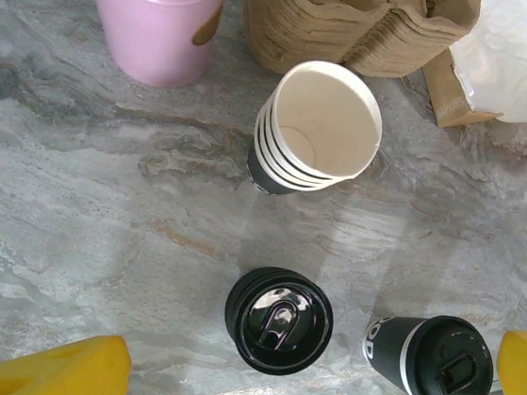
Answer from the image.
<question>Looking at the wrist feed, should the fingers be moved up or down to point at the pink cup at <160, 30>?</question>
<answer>up</answer>
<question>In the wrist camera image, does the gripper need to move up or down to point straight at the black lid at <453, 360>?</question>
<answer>down</answer>
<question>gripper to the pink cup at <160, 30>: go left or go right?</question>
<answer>left</answer>
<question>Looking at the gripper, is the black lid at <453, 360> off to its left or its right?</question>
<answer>right</answer>
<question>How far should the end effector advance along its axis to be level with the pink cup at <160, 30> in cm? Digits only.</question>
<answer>25.8</answer>
